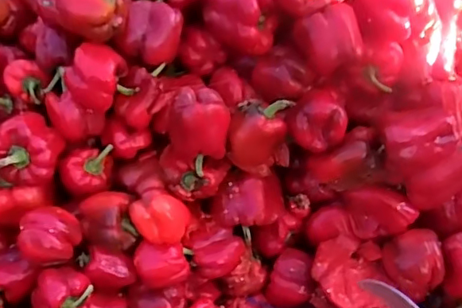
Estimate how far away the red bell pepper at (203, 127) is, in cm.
71.1
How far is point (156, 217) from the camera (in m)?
0.702
